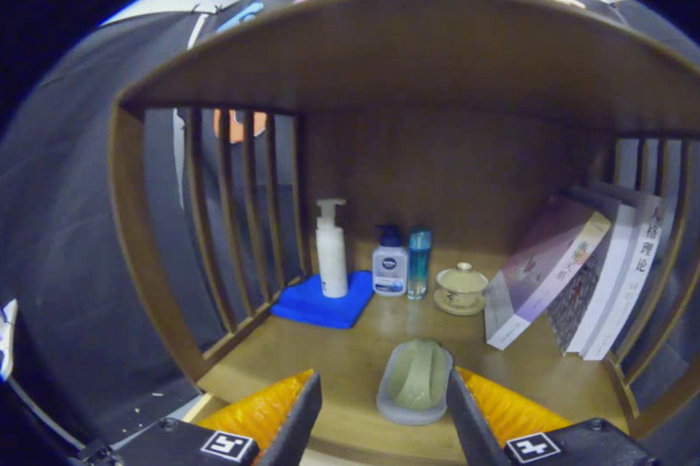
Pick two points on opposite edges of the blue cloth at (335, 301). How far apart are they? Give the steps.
Actual size: about 16.3 cm
Opposite edges: (272, 307), (370, 298)
Size in the image = sqrt((370 - 272)^2 + (307 - 298)^2) = 98 px
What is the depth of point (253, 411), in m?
0.090
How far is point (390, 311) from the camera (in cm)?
44.7
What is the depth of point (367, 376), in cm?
30.8
